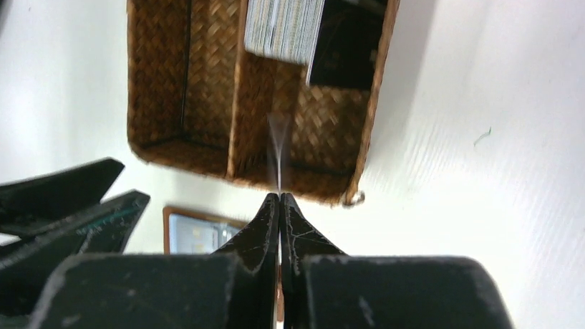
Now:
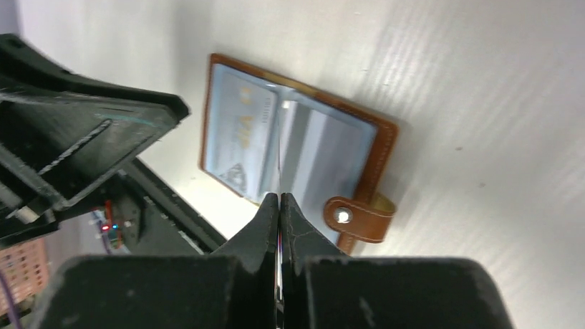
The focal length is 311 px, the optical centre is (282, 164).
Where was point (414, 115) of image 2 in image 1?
hidden
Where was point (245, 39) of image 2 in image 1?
[187, 199]
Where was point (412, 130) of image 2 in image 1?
hidden
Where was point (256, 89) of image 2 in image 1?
[203, 230]
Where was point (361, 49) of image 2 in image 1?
[260, 201]
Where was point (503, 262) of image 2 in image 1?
hidden
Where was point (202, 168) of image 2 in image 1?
hidden
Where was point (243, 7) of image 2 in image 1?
[182, 181]
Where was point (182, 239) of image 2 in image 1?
out of view
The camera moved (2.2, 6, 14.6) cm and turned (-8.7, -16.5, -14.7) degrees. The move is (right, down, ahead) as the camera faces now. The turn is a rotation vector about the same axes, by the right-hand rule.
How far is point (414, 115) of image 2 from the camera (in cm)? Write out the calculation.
In image 1: hidden, so can't triangulate
Estimated depth ≈ 16.5 cm
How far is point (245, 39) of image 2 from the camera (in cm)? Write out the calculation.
In image 1: (187, 199)
Lens distortion: small
Corrected for the turn = (187, 199) rotated by (8.7, 16.5, 14.7) degrees = (279, 138)
Parallax in y = 138 − 39 = 99 px
Pixels from centre = 138 − 164 = -26 px
Depth = (focal length × move down − pixels from centre × move ahead) ÷ parallax = (311 × 6 − (-26) × 14.6) ÷ 99 = (1866 − (-379.6)) ÷ 99 = 2245.6 ÷ 99 = 22.7 cm
